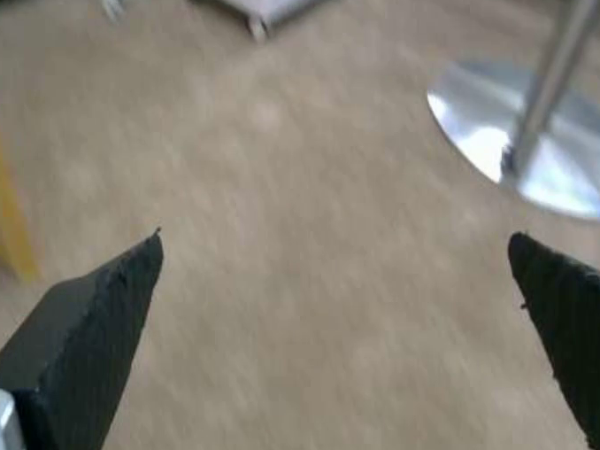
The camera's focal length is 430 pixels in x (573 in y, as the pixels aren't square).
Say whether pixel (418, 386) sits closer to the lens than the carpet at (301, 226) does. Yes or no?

Yes.

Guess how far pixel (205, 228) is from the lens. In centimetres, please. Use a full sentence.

Pixel (205, 228) is at a depth of 74.8 centimetres.

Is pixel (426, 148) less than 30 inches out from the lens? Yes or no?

No.

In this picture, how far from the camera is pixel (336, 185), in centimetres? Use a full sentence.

The estimated depth of pixel (336, 185) from the camera is 86.6 centimetres.

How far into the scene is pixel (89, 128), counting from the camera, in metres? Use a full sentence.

Pixel (89, 128) is at a depth of 0.875 metres.

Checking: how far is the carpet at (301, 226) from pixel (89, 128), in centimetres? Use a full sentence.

Measured in 3D, the distance from the carpet at (301, 226) to pixel (89, 128) is 46.4 centimetres.

